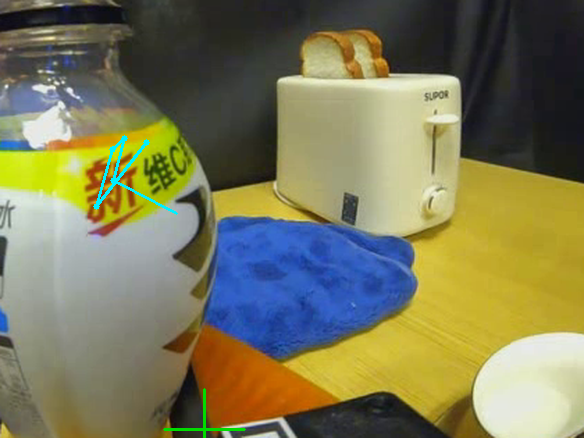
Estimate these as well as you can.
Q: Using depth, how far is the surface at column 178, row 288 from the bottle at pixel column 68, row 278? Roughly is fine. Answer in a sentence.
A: Going straight from the surface at column 178, row 288 to the bottle at pixel column 68, row 278 covers 0.02 m.
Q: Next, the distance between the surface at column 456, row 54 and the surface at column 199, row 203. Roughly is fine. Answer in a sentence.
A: Taking depth into account, the surface at column 456, row 54 and the surface at column 199, row 203 are 0.94 m apart.
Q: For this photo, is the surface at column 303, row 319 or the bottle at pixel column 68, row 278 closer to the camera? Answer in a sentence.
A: Comparing the surface at column 303, row 319 and the bottle at pixel column 68, row 278, the smaller distance from the camera belongs to the bottle at pixel column 68, row 278.
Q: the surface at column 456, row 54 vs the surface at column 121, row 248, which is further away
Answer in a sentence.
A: Given the surface at column 456, row 54 and the surface at column 121, row 248, the farther one from the lens is the surface at column 456, row 54.
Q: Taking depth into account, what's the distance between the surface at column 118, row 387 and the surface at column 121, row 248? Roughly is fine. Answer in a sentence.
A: The Euclidean distance from the surface at column 118, row 387 to the surface at column 121, row 248 measures 0.04 m.
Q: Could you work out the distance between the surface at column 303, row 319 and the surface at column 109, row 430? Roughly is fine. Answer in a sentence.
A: The Euclidean distance from the surface at column 303, row 319 to the surface at column 109, row 430 measures 0.21 m.
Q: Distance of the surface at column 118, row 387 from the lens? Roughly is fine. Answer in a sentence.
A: Along the camera's viewing axis, the surface at column 118, row 387 is 0.08 m out.
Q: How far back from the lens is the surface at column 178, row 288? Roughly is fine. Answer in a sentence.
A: The distance between the lens and the surface at column 178, row 288 is 0.08 m.
